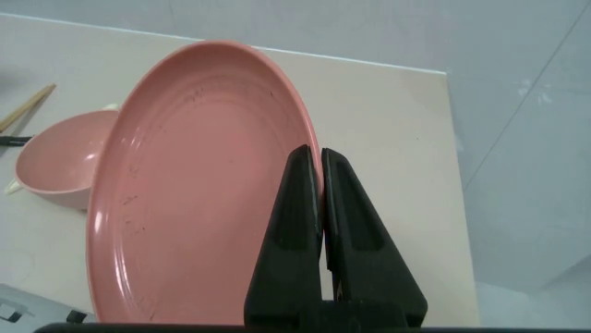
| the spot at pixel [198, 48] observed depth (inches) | 6.2 |
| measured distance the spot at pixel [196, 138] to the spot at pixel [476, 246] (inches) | 42.8 |
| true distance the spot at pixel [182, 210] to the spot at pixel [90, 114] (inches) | 12.6 |
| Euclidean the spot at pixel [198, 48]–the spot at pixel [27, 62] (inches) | 31.5 |
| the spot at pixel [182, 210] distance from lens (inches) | 6.9 |
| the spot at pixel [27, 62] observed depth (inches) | 27.3 |
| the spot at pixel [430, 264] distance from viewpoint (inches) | 14.2 |
